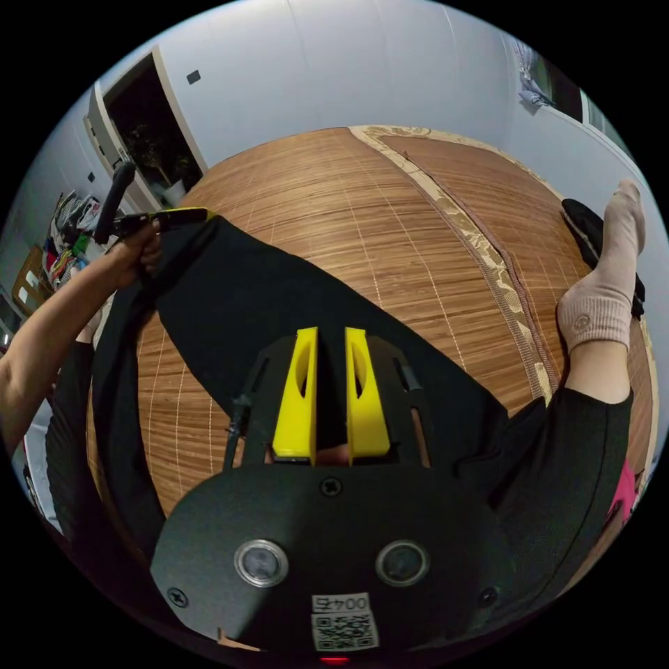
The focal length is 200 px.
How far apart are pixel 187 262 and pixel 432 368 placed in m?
0.69

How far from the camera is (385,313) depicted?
30.9 cm

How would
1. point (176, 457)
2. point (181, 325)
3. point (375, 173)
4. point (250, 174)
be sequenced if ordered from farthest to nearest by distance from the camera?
point (250, 174) → point (375, 173) → point (181, 325) → point (176, 457)

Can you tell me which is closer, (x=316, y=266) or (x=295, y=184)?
(x=316, y=266)

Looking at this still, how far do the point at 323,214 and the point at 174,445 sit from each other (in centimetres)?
63.4

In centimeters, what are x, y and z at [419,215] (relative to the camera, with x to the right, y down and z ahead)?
(20.8, -31.3, 40.8)

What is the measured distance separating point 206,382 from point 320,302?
0.26m

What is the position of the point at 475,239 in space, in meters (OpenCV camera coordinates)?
(0.329, -0.238, 0.356)

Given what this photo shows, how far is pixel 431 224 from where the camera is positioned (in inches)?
15.30

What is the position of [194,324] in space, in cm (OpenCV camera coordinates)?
(-31.4, -3.5, 36.6)

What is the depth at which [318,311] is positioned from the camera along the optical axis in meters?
0.33

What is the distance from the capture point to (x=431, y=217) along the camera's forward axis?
40.2 cm

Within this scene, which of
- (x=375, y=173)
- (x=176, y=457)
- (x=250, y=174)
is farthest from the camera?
(x=250, y=174)

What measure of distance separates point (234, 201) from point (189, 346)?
65.8cm

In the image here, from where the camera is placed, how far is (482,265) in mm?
322

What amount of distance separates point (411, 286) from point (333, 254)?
6.84 inches

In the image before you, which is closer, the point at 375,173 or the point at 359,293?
the point at 359,293

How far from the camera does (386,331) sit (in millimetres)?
295

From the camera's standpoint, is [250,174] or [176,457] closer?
[176,457]

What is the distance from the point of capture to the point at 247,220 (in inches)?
20.29

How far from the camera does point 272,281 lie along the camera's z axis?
1.227 feet

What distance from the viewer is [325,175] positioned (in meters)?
0.58

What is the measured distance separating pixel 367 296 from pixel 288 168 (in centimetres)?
86.5
